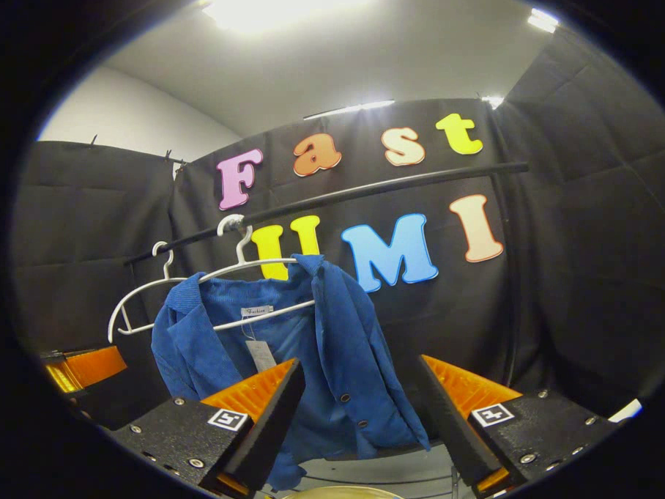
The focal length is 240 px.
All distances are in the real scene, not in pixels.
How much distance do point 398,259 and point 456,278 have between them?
9.99 inches

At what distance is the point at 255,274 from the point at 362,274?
0.498 meters

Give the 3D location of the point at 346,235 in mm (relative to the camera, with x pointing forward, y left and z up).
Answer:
(946, -54, 64)

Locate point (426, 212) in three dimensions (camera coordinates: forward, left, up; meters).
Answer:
(0.880, -0.377, 0.174)

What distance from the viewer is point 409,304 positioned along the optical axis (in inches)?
33.82

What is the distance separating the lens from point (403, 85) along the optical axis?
181.1cm

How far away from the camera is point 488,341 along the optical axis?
0.747m

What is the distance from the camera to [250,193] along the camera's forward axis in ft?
3.558

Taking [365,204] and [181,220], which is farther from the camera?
[181,220]

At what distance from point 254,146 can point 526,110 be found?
4.426ft

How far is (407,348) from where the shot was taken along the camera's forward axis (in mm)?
836

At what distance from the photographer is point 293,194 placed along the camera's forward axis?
40.33 inches

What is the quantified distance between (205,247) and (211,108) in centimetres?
226.9

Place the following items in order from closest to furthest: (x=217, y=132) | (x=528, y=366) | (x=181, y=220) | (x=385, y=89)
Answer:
1. (x=528, y=366)
2. (x=181, y=220)
3. (x=385, y=89)
4. (x=217, y=132)

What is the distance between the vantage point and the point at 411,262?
2.871ft

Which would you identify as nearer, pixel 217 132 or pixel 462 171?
pixel 462 171

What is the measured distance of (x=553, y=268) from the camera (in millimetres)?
573

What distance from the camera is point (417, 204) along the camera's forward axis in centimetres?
89.3

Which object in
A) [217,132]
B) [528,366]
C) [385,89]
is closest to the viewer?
[528,366]

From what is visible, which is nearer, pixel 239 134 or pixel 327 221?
pixel 327 221

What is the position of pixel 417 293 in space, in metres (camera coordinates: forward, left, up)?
(0.855, -0.330, -0.195)

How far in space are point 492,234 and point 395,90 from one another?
221.7cm

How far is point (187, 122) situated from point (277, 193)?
2.309 meters
